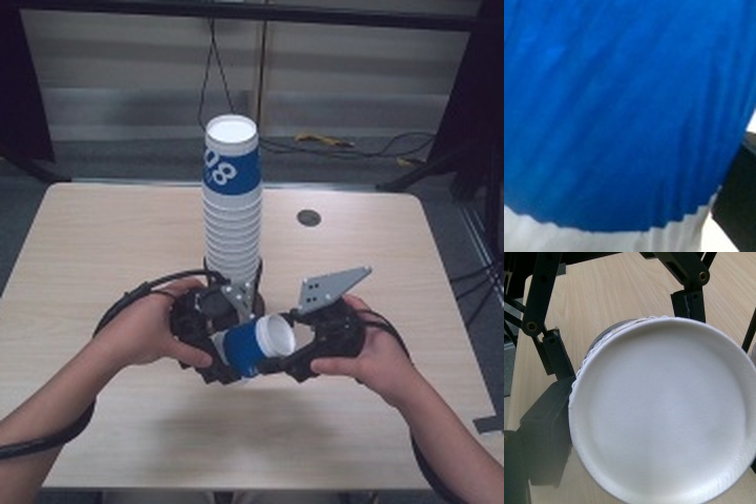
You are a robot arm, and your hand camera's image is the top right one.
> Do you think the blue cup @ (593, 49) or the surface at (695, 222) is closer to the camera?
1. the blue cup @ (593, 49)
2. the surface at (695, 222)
1. the blue cup @ (593, 49)
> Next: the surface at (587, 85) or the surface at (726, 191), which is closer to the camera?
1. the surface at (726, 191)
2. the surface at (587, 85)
2. the surface at (587, 85)
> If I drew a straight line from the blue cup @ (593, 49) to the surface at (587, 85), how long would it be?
0.5 cm
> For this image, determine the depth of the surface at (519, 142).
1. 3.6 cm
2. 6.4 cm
2. 6.4 cm
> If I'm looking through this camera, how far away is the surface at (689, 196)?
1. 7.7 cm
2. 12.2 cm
1. 7.7 cm
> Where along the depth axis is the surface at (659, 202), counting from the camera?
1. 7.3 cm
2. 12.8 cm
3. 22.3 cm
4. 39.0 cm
1. 7.3 cm
